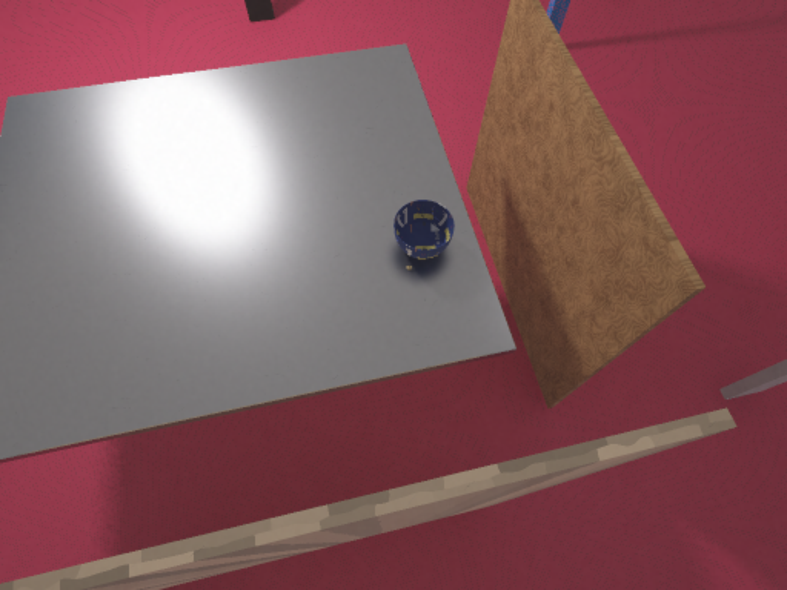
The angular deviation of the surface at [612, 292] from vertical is 0°.
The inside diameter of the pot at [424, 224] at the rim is 0.14 meters.
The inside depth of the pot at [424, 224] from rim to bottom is 0.07 meters.
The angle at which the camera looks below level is 63°.
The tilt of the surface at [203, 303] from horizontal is 0°.
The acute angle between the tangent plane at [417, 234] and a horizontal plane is 0°.
